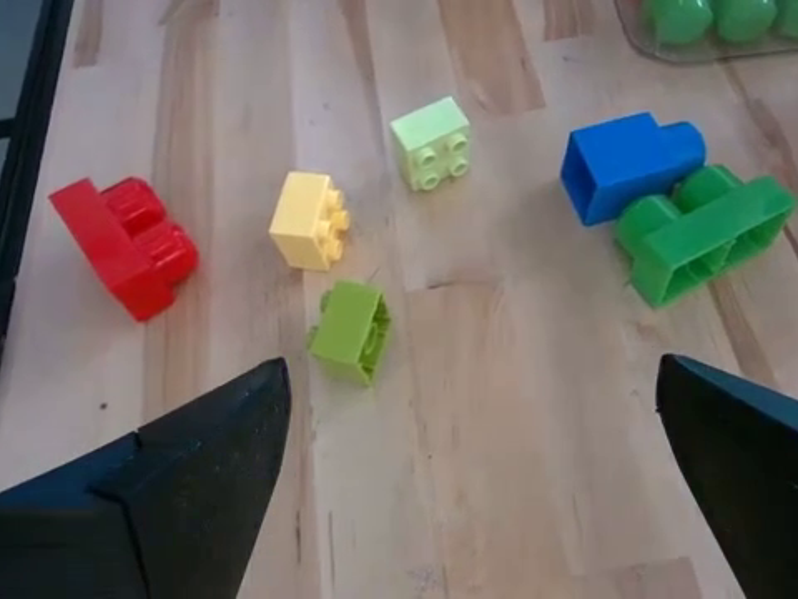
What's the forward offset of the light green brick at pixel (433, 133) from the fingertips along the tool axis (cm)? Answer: about 15.7 centimetres
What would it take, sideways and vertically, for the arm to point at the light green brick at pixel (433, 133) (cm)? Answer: 1.3 centimetres to the left, 3.8 centimetres up
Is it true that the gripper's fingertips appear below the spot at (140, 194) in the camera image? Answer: yes
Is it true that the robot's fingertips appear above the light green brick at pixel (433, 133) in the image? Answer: no
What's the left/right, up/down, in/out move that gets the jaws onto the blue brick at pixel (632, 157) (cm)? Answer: 7.3 centimetres to the right, 3.0 centimetres up, 14.2 centimetres forward
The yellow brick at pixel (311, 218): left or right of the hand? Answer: left
